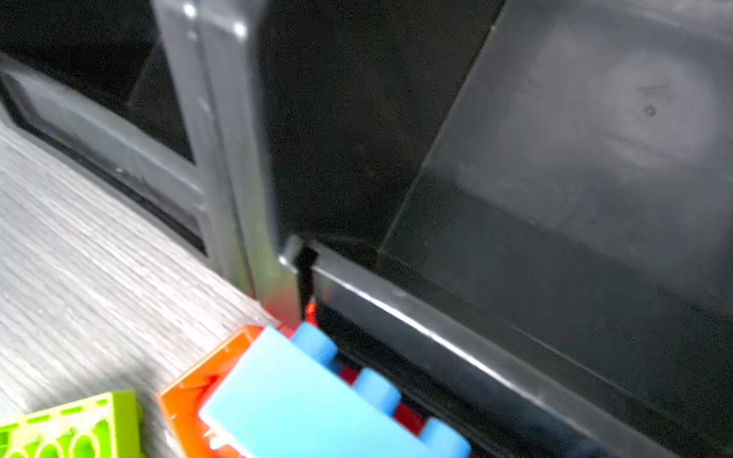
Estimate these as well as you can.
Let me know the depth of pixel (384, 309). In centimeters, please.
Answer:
Approx. 7.6 cm
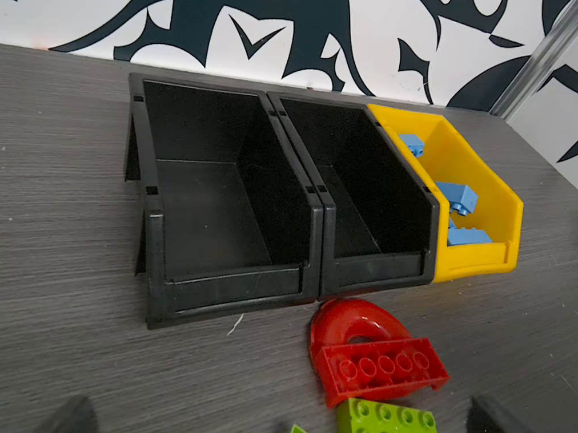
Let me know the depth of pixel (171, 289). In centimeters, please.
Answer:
Approx. 24.2 cm
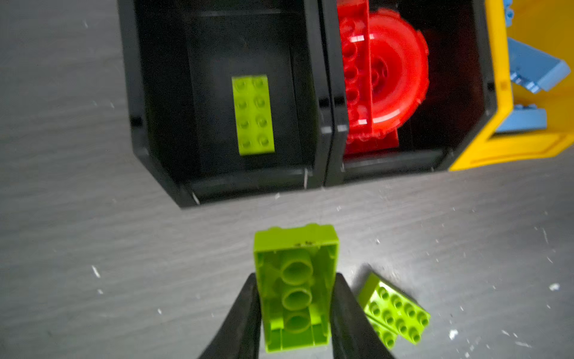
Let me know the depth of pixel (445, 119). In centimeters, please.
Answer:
Approx. 17.5 cm
